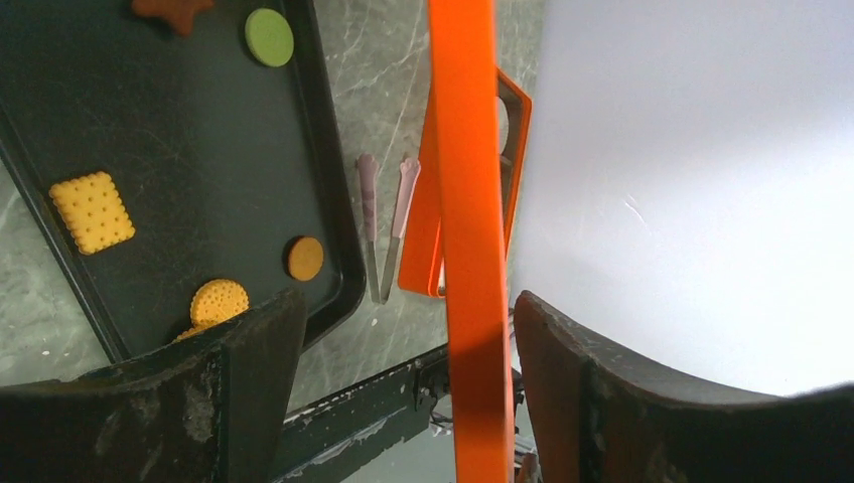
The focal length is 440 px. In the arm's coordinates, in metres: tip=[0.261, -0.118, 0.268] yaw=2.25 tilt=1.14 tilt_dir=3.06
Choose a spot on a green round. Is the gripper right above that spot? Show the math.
Green round: pixel (268, 29)
Where the gripper would land: (110, 234)
Offset right in the image: about 0.125 m
Offset up in the image: about 0.157 m
Image right, in the arm's axes = (cos(yaw), sin(yaw)) = (cos(2.25), sin(2.25)) = (-0.628, 0.778)
Image up, in the arm's axes = (-sin(yaw), cos(yaw)) = (-0.778, -0.628)
Move = offset right * image right + offset up * image up = 0.125 * (-0.628, 0.778) + 0.157 * (-0.778, -0.628) = (-0.201, -0.001) m
New position = tip + move = (0.261, -0.118) + (-0.201, -0.001) = (0.060, -0.119) m
Length of the move = sqrt((-0.201)^2 + (-0.001)^2) = 0.201 m
Lined up (within 0.02 m)? 0.201 >= 0.02, so no
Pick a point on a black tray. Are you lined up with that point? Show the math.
Black tray: pixel (152, 106)
Where the gripper would land: (110, 234)
Offset right in the image: about 0.036 m
Offset up in the image: about 0.086 m
Image right, in the arm's axes = (cos(yaw), sin(yaw)) = (cos(2.25), sin(2.25)) = (-0.628, 0.778)
Image up, in the arm's axes = (-sin(yaw), cos(yaw)) = (-0.778, -0.628)
Move = offset right * image right + offset up * image up = 0.036 * (-0.628, 0.778) + 0.086 * (-0.778, -0.628) = (-0.090, -0.026) m
New position = tip + move = (0.261, -0.118) + (-0.090, -0.026) = (0.171, -0.144) m
Length of the move = sqrt((-0.090)^2 + (-0.026)^2) = 0.094 m
Lined up (within 0.02 m)? 0.094 >= 0.02, so no
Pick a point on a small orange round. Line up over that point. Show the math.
Small orange round: pixel (306, 252)
Where the gripper would land: (110, 234)
Offset right in the image: about 0.166 m
Offset up in the image: about -0.038 m
Image right, in the arm's axes = (cos(yaw), sin(yaw)) = (cos(2.25), sin(2.25)) = (-0.628, 0.778)
Image up, in the arm's axes = (-sin(yaw), cos(yaw)) = (-0.778, -0.628)
Move = offset right * image right + offset up * image up = 0.166 * (-0.628, 0.778) + (-0.038) * (-0.778, -0.628) = (-0.075, 0.153) m
New position = tip + move = (0.261, -0.118) + (-0.075, 0.153) = (0.186, 0.035) m
Length of the move = sqrt((-0.075)^2 + 0.153^2) = 0.170 m
Lined up before the move (within 0.02 m)? 0.170 >= 0.02, so no
